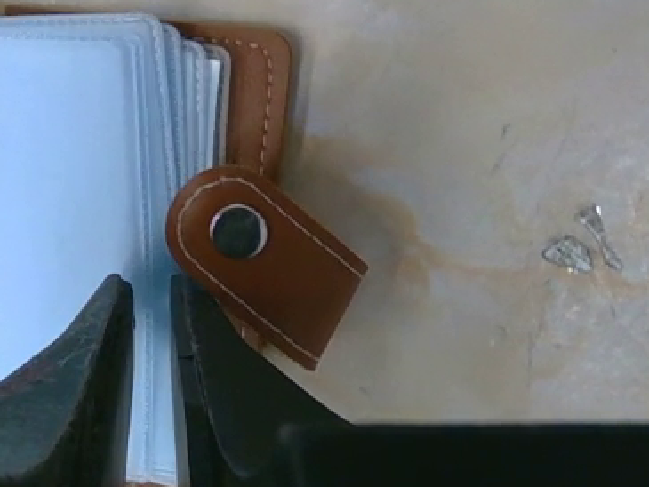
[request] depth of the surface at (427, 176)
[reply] Maybe 14 cm.
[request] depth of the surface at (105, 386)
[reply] Maybe 10 cm.
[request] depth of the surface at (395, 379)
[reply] Maybe 16 cm.
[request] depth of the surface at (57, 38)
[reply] Maybe 13 cm.
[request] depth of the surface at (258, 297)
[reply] Maybe 13 cm.
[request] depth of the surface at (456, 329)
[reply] Maybe 15 cm.
